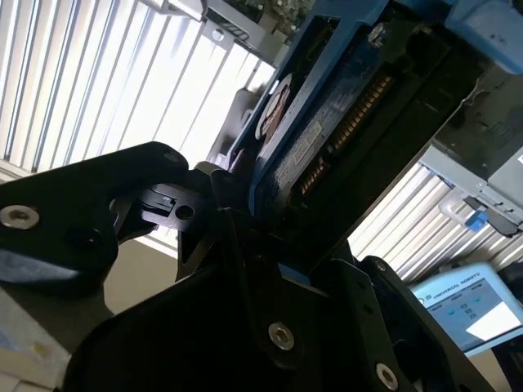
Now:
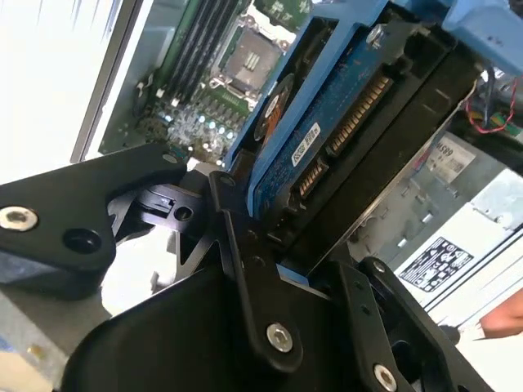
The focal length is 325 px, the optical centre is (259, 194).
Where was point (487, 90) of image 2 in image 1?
out of view
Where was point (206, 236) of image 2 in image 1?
on the gripper
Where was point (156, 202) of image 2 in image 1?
moved
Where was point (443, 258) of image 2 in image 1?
out of view
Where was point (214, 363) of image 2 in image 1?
on the gripper
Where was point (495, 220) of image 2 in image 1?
out of view
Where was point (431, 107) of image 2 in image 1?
on the gripper
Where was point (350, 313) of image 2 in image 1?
on the gripper
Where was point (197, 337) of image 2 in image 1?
on the gripper
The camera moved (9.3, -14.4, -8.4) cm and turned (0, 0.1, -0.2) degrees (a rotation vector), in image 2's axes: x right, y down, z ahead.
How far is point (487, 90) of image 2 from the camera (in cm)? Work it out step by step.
In image 1: out of view, so can't triangulate
Depth by eye ≈ 33.7 cm
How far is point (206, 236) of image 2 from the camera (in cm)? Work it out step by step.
In image 1: it moves with the camera, so can't triangulate
Depth by eye ≈ 10.1 cm
